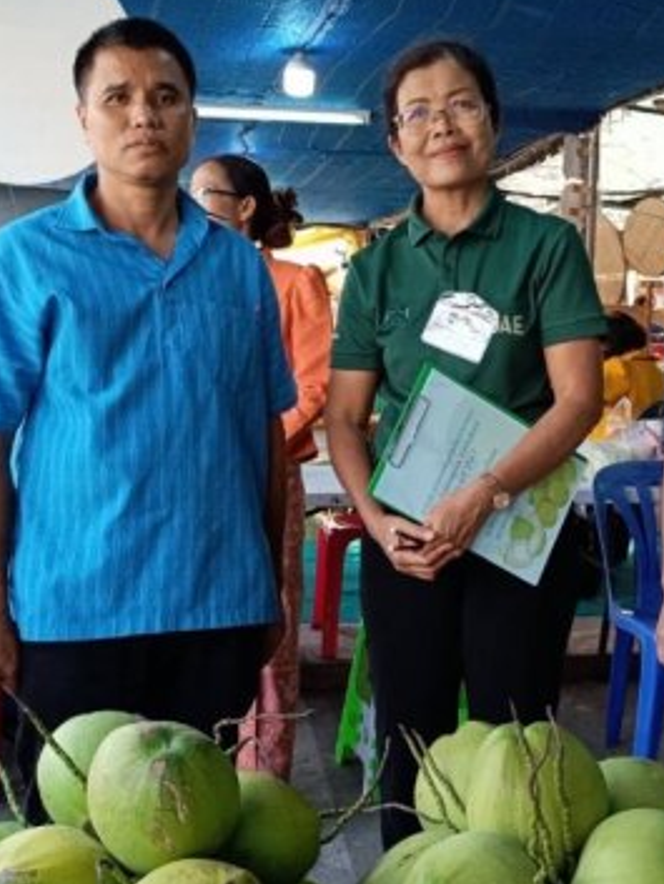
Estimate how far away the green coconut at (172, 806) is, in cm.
97.4
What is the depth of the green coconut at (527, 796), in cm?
103.7
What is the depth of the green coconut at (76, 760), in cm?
108.8
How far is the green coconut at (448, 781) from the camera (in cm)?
115.6
